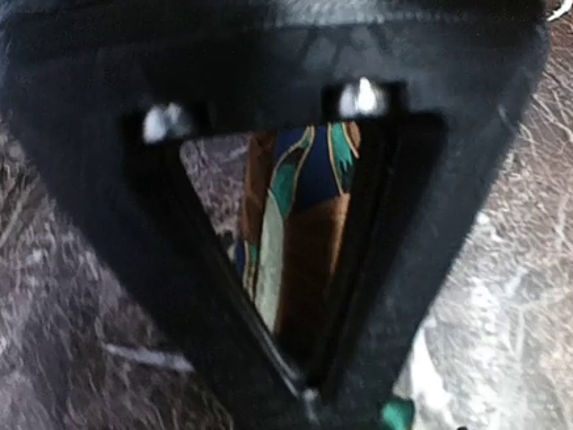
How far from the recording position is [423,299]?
0.199ft

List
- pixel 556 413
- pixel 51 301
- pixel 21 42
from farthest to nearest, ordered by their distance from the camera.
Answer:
pixel 51 301, pixel 556 413, pixel 21 42

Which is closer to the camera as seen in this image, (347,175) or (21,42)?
(21,42)

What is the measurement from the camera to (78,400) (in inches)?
4.14

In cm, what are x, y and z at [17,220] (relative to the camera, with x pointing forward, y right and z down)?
(13.6, -9.2, 0.2)

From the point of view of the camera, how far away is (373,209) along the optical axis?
0.062 meters

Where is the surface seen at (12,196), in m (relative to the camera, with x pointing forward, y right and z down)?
(0.141, -0.098, -0.007)

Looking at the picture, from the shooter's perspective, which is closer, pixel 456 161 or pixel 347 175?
pixel 456 161

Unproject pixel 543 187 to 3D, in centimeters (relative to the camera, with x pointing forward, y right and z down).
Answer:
(13.2, 8.4, -0.9)

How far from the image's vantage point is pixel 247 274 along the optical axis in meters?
0.117

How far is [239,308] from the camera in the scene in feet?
0.199

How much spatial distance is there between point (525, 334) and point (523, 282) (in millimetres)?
16

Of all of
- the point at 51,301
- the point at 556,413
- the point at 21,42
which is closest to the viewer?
the point at 21,42

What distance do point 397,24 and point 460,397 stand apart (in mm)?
94

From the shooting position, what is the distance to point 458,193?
5.3 centimetres

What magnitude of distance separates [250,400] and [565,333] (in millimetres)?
94

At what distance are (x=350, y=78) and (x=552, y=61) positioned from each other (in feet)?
0.558

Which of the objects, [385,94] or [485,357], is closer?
[385,94]

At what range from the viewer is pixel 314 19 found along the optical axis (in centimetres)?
4.2

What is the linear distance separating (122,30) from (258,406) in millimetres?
55

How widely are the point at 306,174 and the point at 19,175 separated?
107mm

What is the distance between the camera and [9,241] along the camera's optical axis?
132mm

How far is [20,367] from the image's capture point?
0.110m
